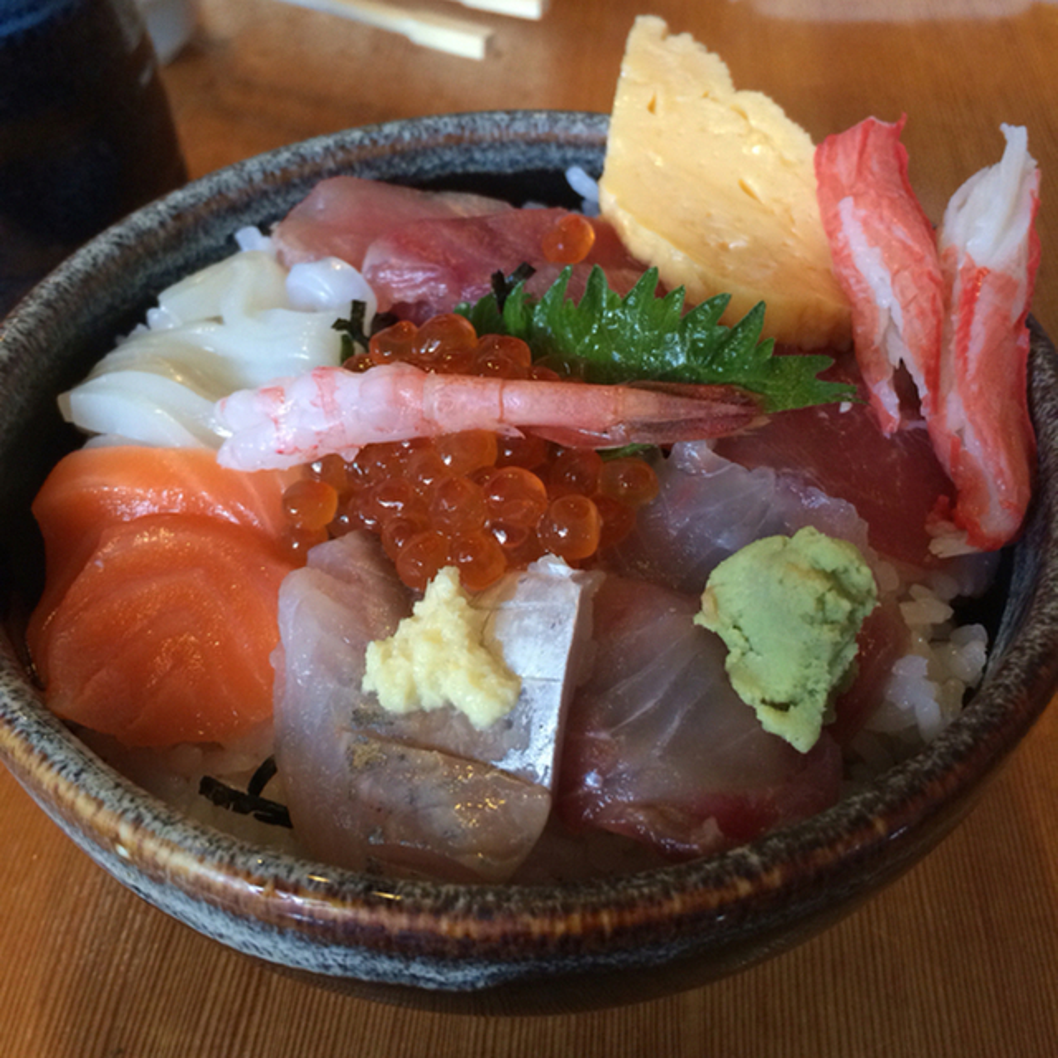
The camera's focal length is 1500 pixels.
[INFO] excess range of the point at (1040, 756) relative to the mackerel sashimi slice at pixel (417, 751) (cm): 5
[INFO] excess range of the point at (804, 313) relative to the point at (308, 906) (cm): 6
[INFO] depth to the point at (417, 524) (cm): 21
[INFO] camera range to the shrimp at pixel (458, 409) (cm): 21
